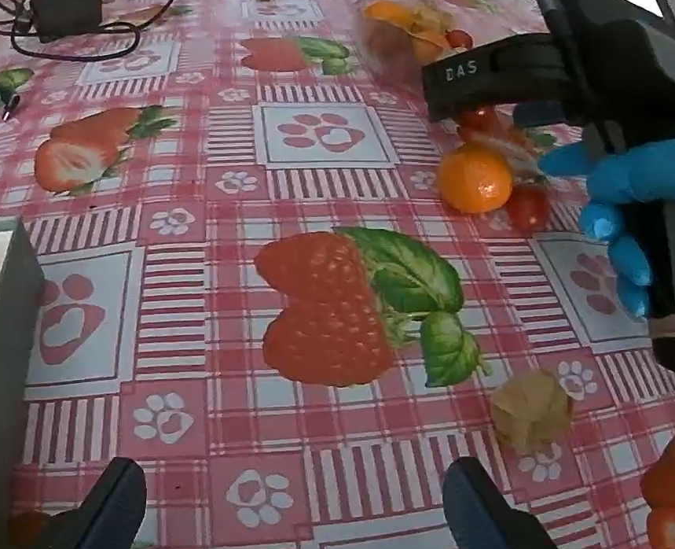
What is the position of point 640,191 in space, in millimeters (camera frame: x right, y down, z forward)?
(114, -34, 154)

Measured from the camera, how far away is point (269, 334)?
0.171 meters

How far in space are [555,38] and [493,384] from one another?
5.35 inches

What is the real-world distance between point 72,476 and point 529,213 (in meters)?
0.220

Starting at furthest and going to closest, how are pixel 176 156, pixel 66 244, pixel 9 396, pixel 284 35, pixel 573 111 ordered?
pixel 284 35, pixel 176 156, pixel 66 244, pixel 573 111, pixel 9 396

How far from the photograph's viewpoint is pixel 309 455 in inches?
5.62

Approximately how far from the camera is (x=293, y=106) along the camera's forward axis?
285 millimetres

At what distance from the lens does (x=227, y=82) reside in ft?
0.986

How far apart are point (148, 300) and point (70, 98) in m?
0.201

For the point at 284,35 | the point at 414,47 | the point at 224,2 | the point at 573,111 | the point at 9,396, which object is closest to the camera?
the point at 9,396

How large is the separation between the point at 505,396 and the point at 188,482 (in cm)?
10.3

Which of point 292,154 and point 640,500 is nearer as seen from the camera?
point 640,500

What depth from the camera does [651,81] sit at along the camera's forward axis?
0.403ft

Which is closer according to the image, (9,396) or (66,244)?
(9,396)

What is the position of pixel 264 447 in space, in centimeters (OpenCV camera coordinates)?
(-2.2, 5.3, 14.2)

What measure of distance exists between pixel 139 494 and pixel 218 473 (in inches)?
1.58

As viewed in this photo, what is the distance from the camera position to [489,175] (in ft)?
0.702

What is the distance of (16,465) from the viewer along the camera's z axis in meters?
0.123

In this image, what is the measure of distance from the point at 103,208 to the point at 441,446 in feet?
0.588

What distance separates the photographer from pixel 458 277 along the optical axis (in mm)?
203

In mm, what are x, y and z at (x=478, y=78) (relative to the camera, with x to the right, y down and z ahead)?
(61, -84, 189)

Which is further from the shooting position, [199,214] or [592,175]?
[199,214]

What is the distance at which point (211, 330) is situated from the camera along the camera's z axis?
6.66 inches
